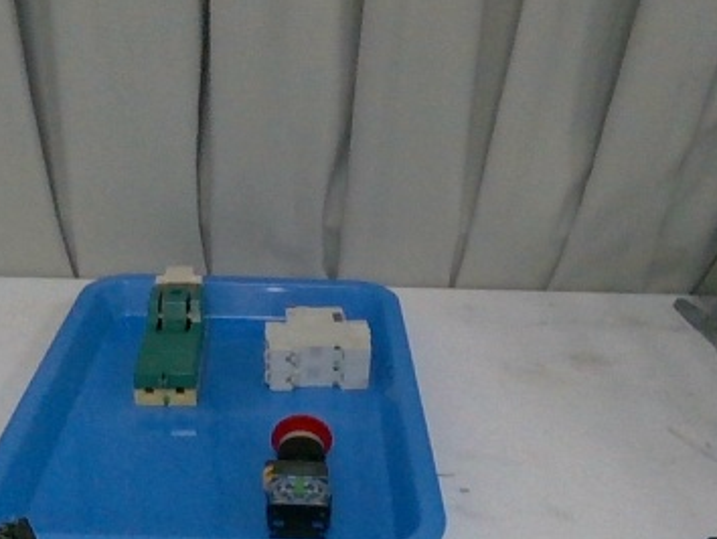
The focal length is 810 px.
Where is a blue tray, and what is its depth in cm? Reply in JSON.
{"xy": [86, 450], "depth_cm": 52.6}
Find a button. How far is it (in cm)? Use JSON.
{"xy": [298, 473], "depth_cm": 46.0}
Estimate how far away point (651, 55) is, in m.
0.602
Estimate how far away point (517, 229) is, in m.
0.701
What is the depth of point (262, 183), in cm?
67.5
